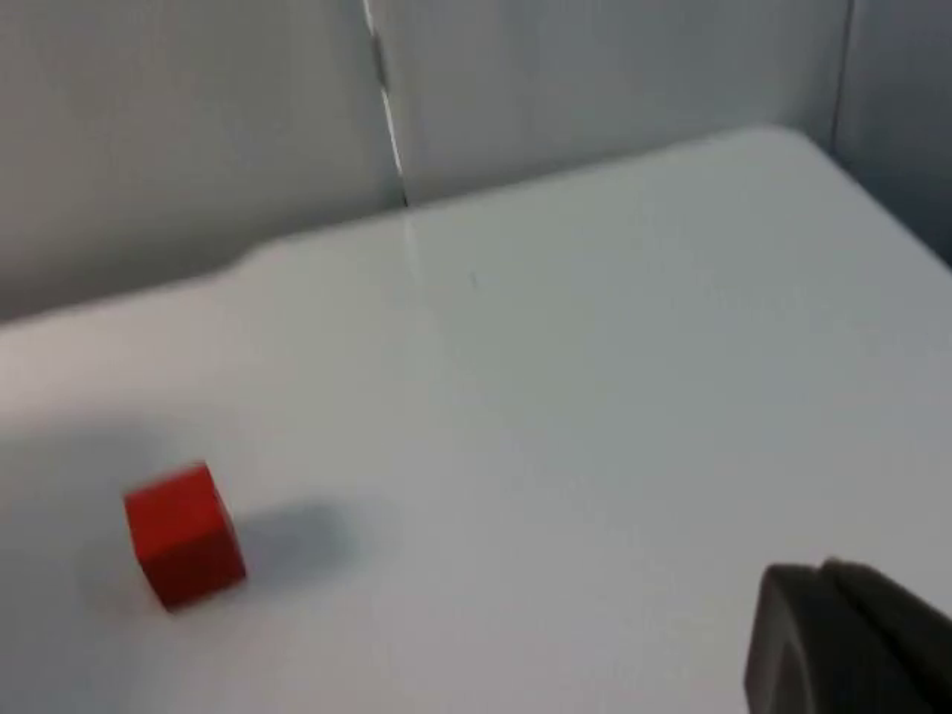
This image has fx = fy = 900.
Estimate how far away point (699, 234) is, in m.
0.736
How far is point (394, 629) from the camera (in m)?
0.499
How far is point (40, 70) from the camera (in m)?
0.686
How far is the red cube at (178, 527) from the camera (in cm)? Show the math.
Physical span ~ 6.9 cm
Edges: (159, 483), (207, 593)
Apparent span = sqrt((207 - 159)**2 + (593 - 483)**2) = 120 px
Depth = focal length * physical span / apparent span = 900 * 6.9 / 120 = 51.8 cm
